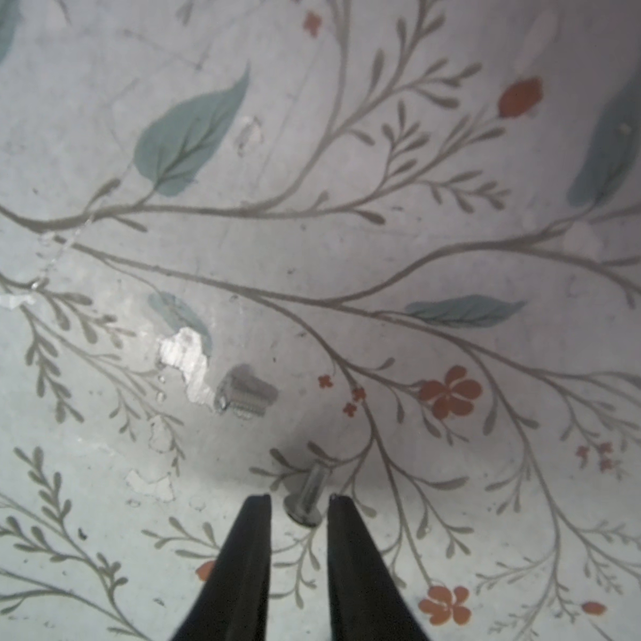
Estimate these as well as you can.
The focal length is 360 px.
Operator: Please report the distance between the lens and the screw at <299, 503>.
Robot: 0.110 metres
